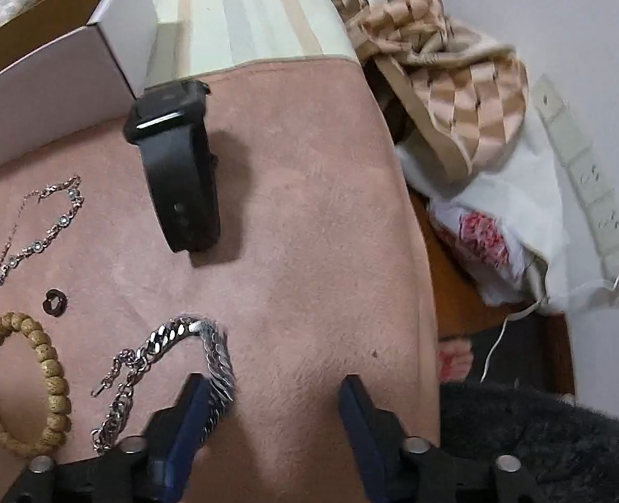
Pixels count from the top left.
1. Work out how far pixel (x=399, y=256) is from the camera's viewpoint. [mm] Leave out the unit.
143
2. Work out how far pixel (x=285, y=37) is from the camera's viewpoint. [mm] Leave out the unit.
189
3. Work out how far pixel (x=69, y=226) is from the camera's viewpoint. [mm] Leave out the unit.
136
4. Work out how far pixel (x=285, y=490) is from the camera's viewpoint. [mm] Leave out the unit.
104
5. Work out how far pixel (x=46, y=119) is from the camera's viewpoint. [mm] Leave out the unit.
136
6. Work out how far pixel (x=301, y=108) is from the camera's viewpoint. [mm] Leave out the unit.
166
